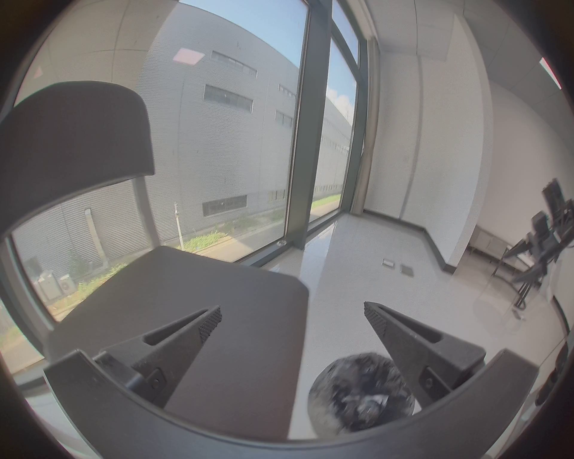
1. Not the pixel distance, the real one: how far is the surface at (370, 165) from the surface at (336, 92)? Tell me briefly.
Approximately 114.8 centimetres.
2. Say the depth of the surface at (184, 296). Answer in a sentence.
The depth is 19.6 centimetres.
3. Need the farther of the surface at (336, 92) and the surface at (393, 168) from the camera. Answer in a sentence.
The surface at (393, 168) is further.
4. What distance separates the surface at (370, 165) from the camera? Tell me briefly.
Roughly 197.8 centimetres.
